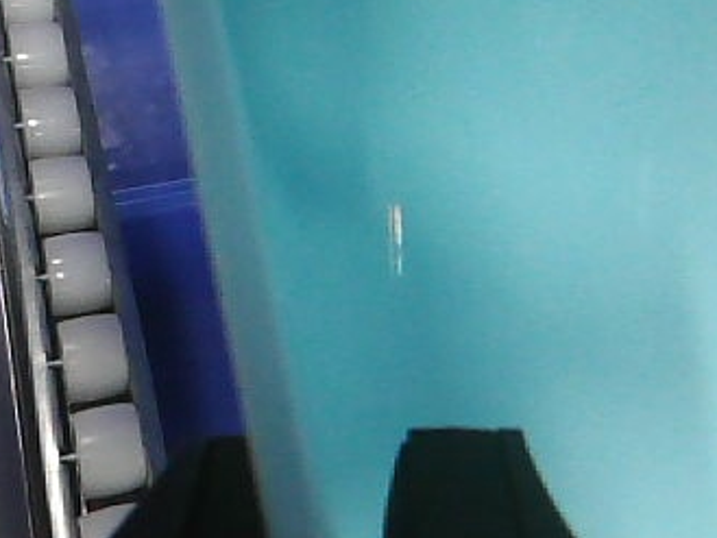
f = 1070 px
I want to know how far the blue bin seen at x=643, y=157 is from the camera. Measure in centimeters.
20.1 centimeters
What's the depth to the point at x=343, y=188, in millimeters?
199 millimeters
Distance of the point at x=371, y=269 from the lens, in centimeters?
19.9 centimeters
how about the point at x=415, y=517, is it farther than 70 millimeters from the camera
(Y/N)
Y
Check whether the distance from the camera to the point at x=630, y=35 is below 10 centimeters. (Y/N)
N
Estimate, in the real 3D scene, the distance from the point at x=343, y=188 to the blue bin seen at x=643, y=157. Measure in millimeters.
56 millimeters
